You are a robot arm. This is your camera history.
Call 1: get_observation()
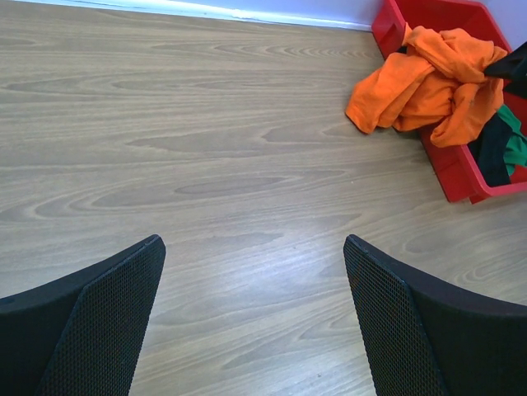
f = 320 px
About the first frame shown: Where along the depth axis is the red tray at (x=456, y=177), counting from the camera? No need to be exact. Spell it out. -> fifty-three centimetres
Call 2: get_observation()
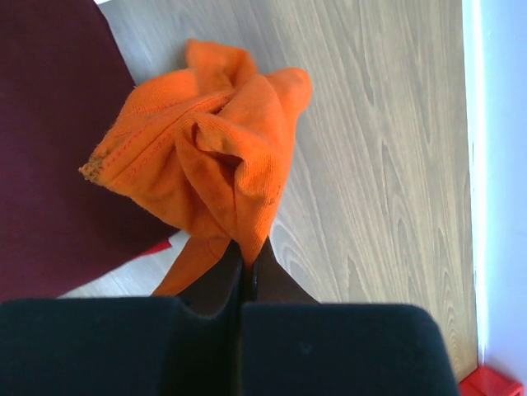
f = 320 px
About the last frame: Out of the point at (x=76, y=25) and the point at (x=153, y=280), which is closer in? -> the point at (x=76, y=25)
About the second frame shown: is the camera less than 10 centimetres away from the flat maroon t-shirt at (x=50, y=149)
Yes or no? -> no
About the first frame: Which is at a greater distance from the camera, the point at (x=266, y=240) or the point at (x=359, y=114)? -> the point at (x=359, y=114)
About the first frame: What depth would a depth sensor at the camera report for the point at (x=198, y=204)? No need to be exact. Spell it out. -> forty-one centimetres
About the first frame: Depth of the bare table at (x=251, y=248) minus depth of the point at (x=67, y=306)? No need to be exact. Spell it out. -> thirty-four centimetres
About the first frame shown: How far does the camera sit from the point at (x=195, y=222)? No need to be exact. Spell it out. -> forty centimetres
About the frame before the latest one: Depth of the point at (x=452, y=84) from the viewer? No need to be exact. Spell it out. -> forty-nine centimetres
